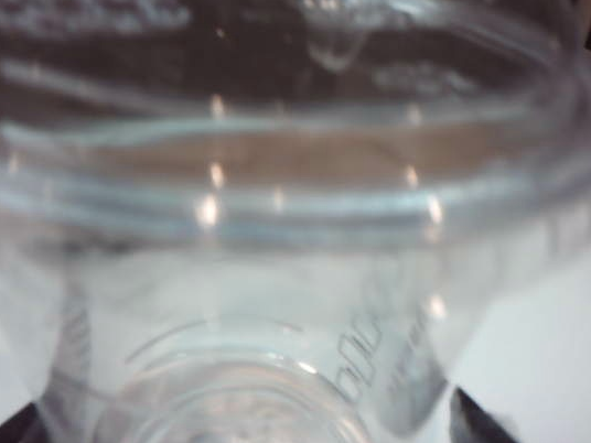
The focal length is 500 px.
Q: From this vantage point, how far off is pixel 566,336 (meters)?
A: ~0.231 meters
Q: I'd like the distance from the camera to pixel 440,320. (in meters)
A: ~0.230 meters
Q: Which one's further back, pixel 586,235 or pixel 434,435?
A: pixel 586,235
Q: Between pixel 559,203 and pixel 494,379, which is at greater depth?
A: pixel 559,203
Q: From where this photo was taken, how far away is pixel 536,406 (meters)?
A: ~0.198 meters
